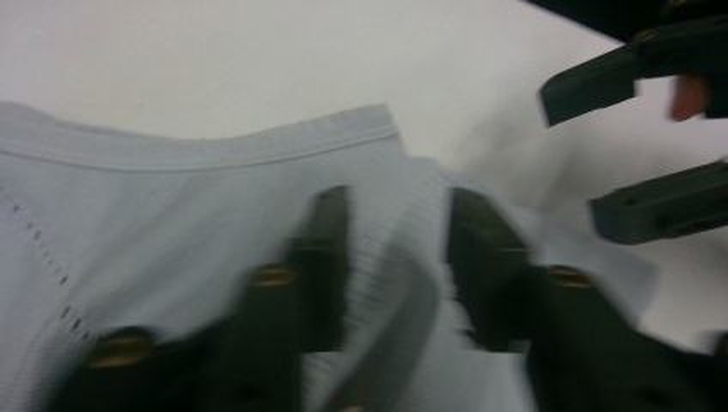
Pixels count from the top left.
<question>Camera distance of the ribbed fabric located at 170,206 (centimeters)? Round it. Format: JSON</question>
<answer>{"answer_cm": 18}</answer>
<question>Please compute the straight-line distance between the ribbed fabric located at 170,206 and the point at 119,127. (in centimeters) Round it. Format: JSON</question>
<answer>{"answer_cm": 6}</answer>
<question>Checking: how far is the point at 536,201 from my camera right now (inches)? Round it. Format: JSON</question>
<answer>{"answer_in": 8}</answer>
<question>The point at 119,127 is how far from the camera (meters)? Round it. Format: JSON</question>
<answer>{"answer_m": 0.20}</answer>
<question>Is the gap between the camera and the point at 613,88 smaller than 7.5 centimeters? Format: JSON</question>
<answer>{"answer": false}</answer>
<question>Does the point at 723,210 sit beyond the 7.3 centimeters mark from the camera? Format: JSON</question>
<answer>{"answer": true}</answer>
